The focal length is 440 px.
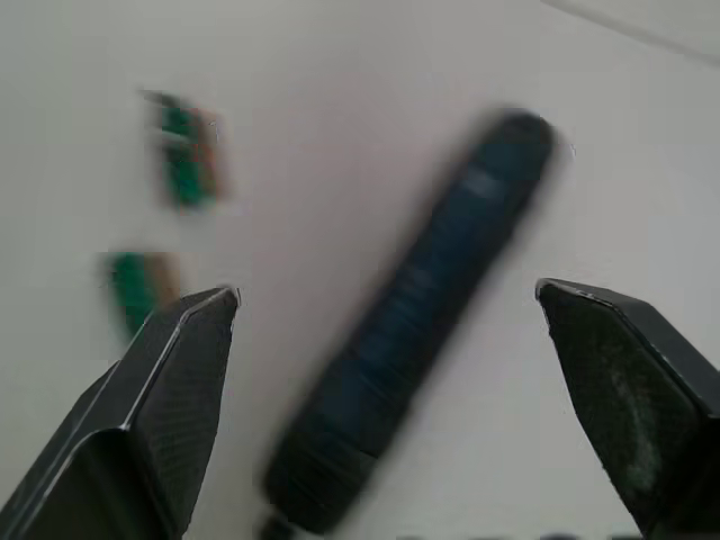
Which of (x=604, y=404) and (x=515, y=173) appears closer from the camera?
(x=604, y=404)

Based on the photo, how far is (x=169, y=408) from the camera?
2.56 inches

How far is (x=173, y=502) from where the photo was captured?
0.066 m

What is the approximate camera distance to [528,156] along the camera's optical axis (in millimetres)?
191

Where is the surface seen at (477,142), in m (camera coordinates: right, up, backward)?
(0.053, 0.057, -0.200)

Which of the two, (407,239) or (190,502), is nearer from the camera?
(190,502)

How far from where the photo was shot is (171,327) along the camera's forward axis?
71 mm

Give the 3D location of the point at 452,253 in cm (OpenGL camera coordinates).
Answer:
(3.8, 0.6, -18.1)

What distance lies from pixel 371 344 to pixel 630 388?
0.367 feet

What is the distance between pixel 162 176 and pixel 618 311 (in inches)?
7.69

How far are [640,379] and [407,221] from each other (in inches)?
5.35

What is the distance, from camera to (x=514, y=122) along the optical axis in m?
0.198

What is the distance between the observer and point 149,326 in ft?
0.237

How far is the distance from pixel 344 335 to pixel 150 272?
0.092m

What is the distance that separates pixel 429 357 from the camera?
0.173 metres

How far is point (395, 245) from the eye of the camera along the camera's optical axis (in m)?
0.193

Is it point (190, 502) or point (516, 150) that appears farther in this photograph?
point (516, 150)

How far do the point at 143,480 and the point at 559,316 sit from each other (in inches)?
3.17

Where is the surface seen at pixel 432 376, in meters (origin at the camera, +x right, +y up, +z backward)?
(0.029, -0.044, -0.177)

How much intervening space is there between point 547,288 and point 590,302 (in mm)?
18

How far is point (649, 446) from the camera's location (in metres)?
0.065
